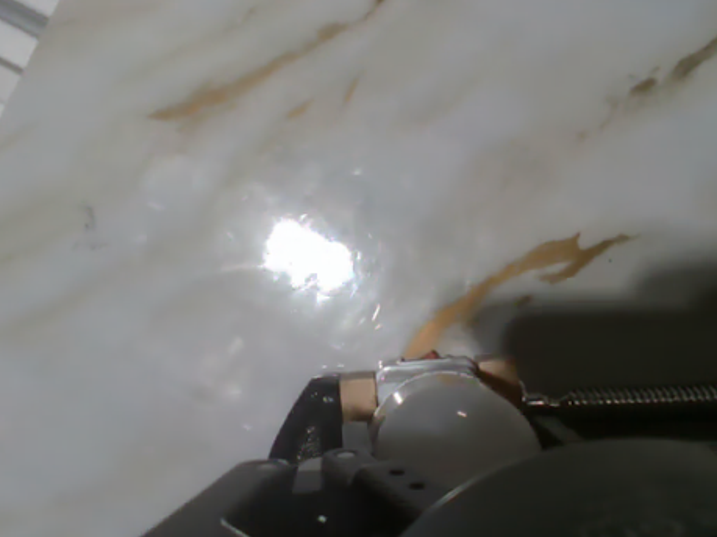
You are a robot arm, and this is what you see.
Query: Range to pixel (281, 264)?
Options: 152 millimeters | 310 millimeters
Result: 310 millimeters
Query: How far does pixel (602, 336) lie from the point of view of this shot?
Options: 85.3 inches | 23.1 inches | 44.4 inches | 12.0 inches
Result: 12.0 inches
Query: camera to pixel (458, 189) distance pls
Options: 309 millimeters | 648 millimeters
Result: 309 millimeters
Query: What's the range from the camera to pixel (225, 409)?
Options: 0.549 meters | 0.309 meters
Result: 0.309 meters
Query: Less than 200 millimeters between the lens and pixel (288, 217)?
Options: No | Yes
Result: No
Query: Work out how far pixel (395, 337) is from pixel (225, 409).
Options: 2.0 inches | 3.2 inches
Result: 3.2 inches
